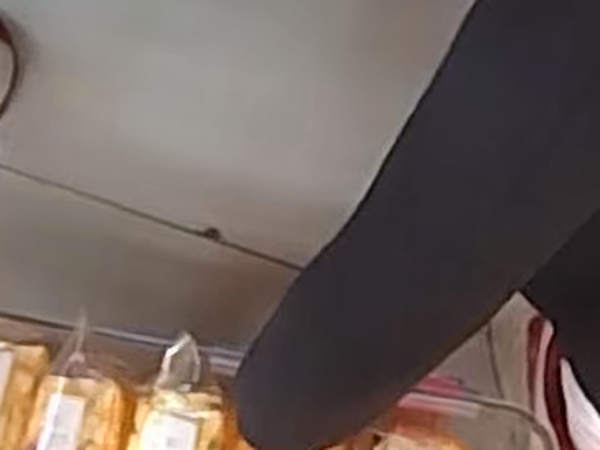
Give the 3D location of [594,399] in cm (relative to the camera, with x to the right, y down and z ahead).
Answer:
(9.6, 5.7, 38.2)

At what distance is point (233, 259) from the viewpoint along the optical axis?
55.2 centimetres

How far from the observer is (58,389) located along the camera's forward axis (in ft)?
1.367

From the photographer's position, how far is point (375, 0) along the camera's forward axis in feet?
2.002

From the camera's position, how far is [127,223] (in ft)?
1.807

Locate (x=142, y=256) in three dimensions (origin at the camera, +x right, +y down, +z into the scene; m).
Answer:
(-0.072, 0.014, 0.542)

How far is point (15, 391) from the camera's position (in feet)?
1.402

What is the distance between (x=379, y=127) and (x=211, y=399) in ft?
0.769

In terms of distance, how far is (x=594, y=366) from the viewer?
36.1cm

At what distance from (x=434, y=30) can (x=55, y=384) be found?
29.0 cm

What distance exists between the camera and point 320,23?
0.612 metres

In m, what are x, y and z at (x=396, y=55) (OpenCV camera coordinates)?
(0.050, -0.087, 0.609)

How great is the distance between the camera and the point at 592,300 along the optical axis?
1.061 ft

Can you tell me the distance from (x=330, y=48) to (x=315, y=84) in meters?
0.020

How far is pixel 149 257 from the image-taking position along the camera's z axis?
544mm

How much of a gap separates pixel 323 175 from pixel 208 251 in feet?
0.281
